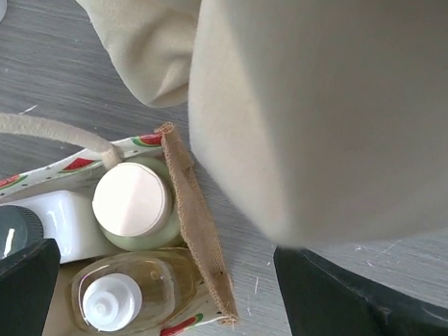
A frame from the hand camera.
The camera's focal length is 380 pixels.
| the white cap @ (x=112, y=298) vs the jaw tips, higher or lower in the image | Lower |
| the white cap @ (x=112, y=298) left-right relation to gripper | Left |
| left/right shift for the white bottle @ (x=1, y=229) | Left by 9.8 centimetres |
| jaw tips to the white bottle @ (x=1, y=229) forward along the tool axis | 4.8 centimetres |
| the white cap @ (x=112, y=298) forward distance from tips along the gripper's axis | 0.9 centimetres |
